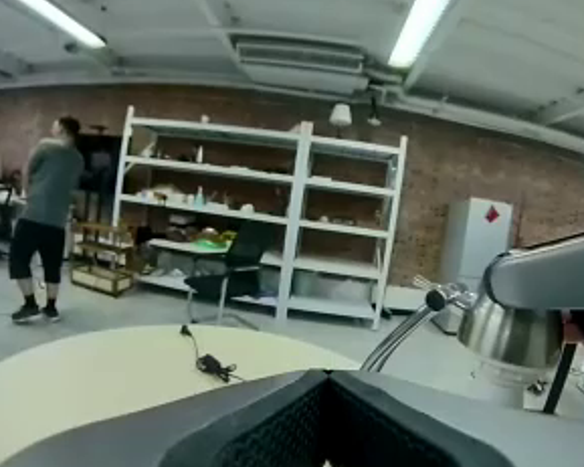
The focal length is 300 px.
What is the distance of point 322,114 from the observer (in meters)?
3.375

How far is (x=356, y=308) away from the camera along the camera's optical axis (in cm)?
306.2

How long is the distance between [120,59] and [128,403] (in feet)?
14.357

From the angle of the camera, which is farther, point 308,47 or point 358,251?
point 358,251

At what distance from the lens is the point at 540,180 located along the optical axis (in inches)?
124.29

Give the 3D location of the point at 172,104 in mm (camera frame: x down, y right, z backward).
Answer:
(-1595, -1505, -3531)

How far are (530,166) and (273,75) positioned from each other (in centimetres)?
335.7

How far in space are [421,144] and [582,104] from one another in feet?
6.191

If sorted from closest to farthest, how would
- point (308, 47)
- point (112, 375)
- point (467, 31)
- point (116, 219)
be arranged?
1. point (112, 375)
2. point (467, 31)
3. point (308, 47)
4. point (116, 219)

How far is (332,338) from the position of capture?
2642 mm

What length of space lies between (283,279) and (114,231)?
6.031ft

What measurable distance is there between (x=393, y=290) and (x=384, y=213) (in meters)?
0.950

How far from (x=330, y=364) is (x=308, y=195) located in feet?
9.051

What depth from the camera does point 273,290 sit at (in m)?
3.221

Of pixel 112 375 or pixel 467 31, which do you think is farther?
pixel 467 31

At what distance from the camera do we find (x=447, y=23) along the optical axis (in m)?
1.745

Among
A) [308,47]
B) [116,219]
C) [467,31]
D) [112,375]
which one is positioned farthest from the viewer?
[116,219]

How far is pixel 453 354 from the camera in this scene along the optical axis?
8.044ft

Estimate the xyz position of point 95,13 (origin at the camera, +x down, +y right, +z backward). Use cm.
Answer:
(-219.6, -204.0, -242.4)

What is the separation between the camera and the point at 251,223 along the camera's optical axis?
2.761 metres

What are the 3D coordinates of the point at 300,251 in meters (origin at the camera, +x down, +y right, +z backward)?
(0.209, 0.091, -3.483)

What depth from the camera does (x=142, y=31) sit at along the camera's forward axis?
8.630 ft

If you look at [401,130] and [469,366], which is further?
[401,130]
